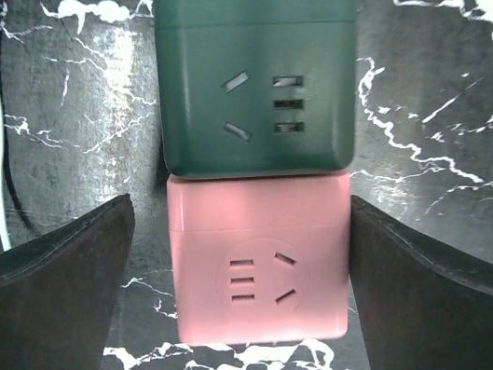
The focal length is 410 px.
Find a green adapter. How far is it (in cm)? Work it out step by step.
Location: (255, 25)
Opposite edges: (158, 75), (354, 69)
Size in the image = √((354 - 158)² + (75 - 69)²) = 196 px
Real size ≈ 5.7 cm
Distance = focal length × real size / size in the image = 410 × 5.7 / 196 = 11.9 cm
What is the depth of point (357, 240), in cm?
12.5
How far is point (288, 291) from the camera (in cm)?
12.8
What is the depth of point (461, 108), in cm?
18.2
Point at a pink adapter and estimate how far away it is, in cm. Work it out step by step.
Location: (258, 229)
Opposite edges: (173, 261), (347, 255)
Size in the image = √((347 - 173)² + (261 - 255)²) = 174 px
Real size ≈ 5.5 cm
Distance = focal length × real size / size in the image = 410 × 5.5 / 174 = 13.0 cm
